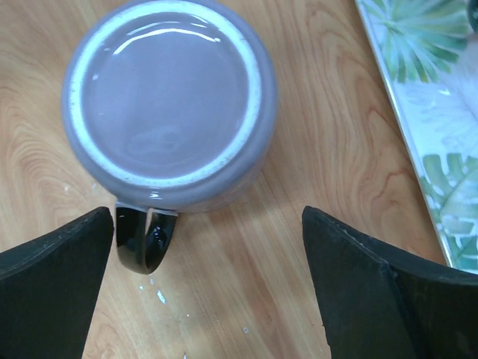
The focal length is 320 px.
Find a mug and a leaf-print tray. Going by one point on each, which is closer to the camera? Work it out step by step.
Mug: at (170, 87), depth: about 11.6 cm
Leaf-print tray: at (456, 87), depth: about 18.3 cm
Compare the depths: 11.6 < 18.3
Closer: mug
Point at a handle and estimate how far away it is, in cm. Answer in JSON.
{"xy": [142, 243], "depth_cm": 13.4}
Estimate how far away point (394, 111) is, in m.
0.181
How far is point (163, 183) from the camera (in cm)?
11.2
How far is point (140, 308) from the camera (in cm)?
19.5
